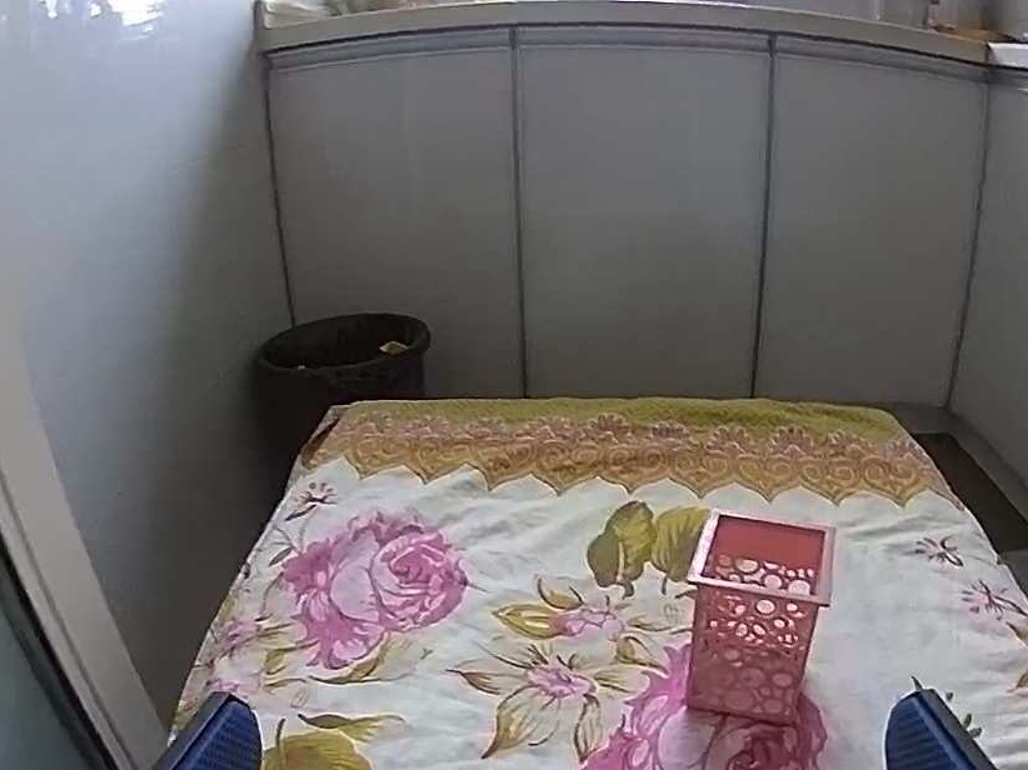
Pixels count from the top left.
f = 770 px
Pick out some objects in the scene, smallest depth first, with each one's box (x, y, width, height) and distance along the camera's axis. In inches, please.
1. pink pen holder: [688, 511, 145, 213]; 17.7 in
2. black trash can: [253, 314, 177, 168]; 38.5 in

